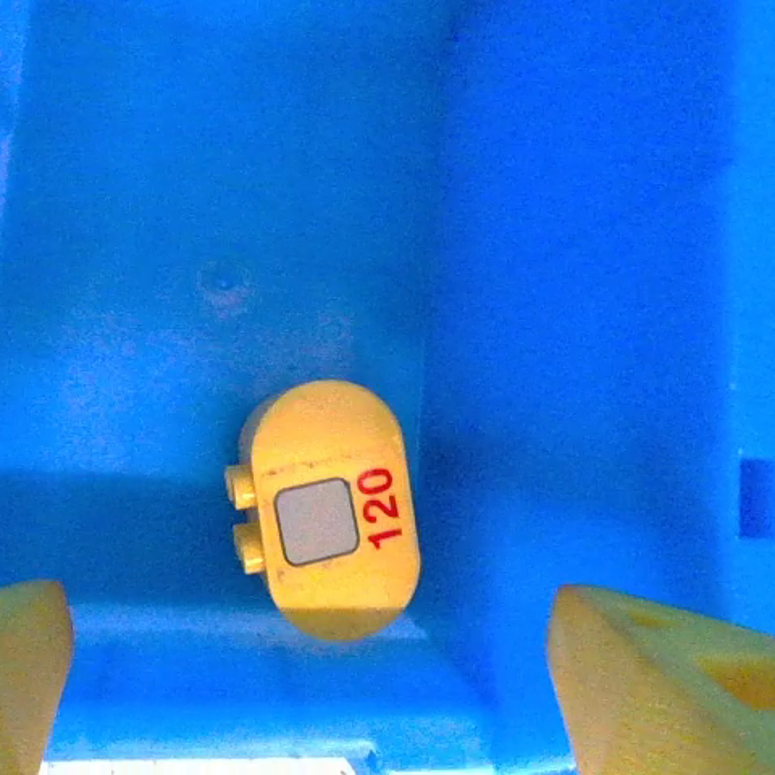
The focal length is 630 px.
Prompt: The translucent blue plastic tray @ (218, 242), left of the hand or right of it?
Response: The translucent blue plastic tray @ (218, 242)? left.

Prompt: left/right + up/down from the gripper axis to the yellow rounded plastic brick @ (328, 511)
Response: Move 0.2 in right and 0.9 in down.

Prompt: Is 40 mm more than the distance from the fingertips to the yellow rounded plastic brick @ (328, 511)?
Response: no

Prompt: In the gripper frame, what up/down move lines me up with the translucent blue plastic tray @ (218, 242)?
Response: Go 1.1 in up.

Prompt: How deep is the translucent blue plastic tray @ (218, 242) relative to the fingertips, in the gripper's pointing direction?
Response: 4.4 in in the pointing direction.

